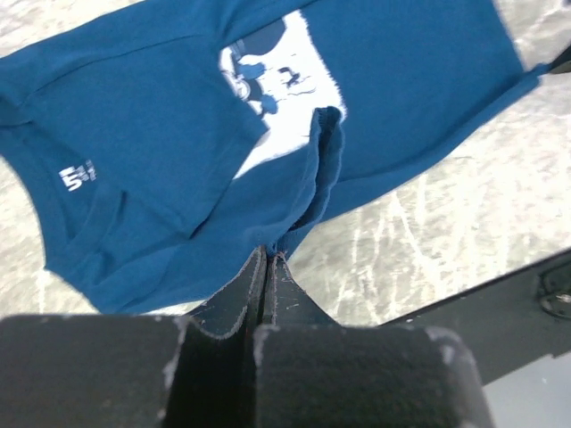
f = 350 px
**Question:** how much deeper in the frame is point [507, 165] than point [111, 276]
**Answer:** roughly 10 cm

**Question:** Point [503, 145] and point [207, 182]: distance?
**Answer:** roughly 39 cm

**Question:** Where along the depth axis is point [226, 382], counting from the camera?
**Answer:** roughly 5 cm

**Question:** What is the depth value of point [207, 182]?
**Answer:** roughly 37 cm

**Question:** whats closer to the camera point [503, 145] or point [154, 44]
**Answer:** point [154, 44]

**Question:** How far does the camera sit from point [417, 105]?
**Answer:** roughly 43 cm

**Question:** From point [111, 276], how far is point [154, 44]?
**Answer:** roughly 25 cm

